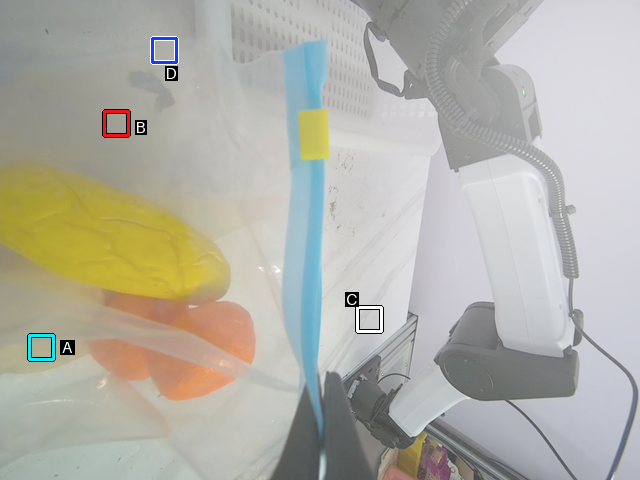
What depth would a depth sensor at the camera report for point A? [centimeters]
Roughly 19.5 cm
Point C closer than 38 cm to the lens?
No
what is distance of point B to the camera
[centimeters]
Roughly 20.2 cm
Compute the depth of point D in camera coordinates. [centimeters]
Roughly 21.3 cm
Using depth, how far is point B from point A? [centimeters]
Roughly 16.0 cm
